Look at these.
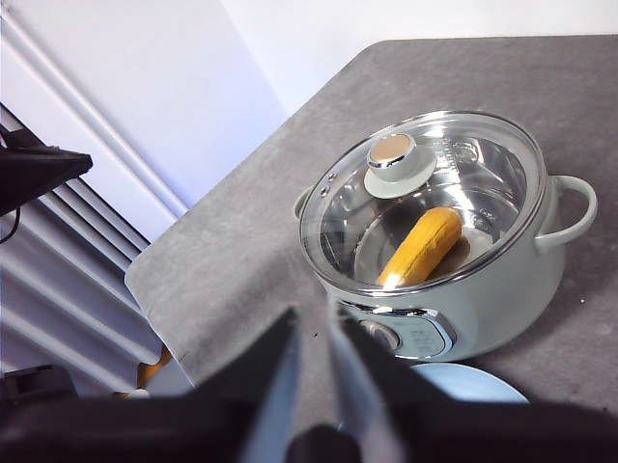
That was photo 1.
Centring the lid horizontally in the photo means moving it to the left.
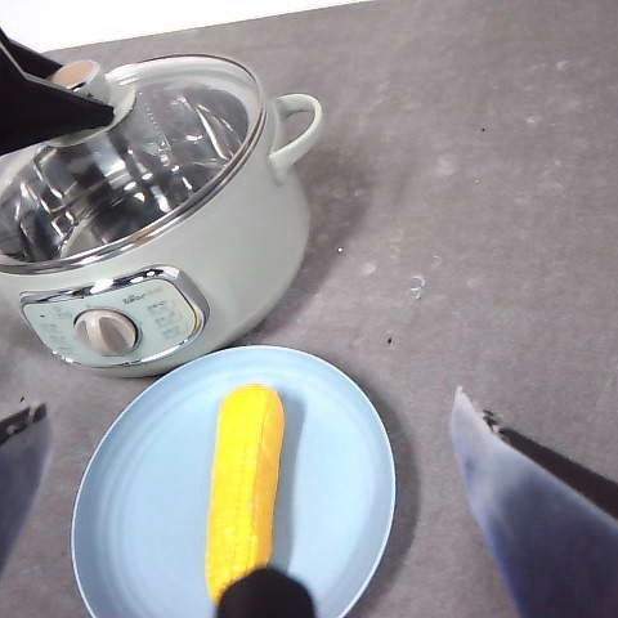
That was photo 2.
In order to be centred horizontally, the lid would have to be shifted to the right.
